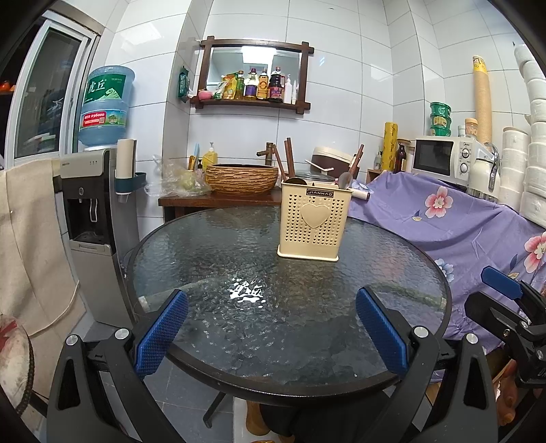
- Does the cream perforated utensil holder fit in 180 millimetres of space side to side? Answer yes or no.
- yes
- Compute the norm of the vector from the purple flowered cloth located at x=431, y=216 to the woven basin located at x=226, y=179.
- approx 968 millimetres
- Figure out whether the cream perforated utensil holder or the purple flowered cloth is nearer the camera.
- the cream perforated utensil holder
